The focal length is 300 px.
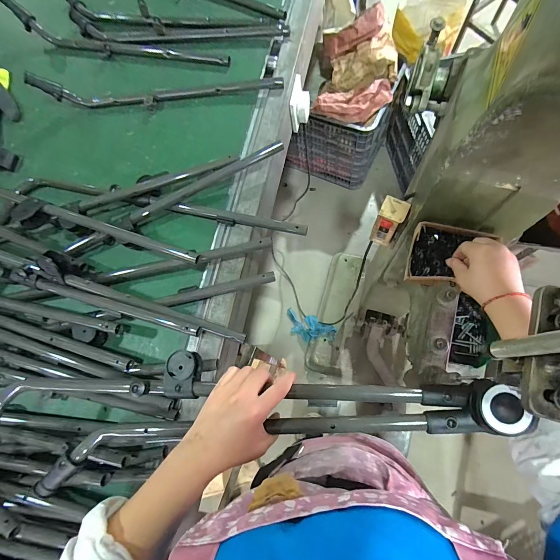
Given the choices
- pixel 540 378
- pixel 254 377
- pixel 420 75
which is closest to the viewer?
pixel 540 378

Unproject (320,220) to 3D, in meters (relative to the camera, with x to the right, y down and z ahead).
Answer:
(0.219, -0.295, 1.564)

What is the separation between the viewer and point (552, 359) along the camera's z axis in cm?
15.5

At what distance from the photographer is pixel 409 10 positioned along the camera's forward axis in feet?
4.385

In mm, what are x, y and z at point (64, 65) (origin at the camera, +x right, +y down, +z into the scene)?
(-503, -502, 815)

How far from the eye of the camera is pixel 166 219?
25.25 inches

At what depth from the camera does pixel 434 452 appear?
3.694 feet

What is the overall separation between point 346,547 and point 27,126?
39.38 inches

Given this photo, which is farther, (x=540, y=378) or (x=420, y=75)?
(x=420, y=75)

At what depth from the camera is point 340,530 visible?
19.3 cm

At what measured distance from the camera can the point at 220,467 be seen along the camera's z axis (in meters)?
0.315

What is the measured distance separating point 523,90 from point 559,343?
0.243 metres

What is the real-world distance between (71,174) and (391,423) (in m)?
0.788

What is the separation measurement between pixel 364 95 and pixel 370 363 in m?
1.059

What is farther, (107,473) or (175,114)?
(175,114)

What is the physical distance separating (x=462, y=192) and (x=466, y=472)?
1328 mm

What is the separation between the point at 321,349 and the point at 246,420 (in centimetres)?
96.0

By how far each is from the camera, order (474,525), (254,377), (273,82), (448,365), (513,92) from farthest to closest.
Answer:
(474,525)
(273,82)
(448,365)
(254,377)
(513,92)

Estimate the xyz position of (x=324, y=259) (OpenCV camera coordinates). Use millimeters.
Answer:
(227, -94, 1482)

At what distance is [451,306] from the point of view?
0.452 m

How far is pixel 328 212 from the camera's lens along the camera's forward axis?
156.3 centimetres

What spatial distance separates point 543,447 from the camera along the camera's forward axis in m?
0.264

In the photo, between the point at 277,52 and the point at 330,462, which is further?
the point at 277,52
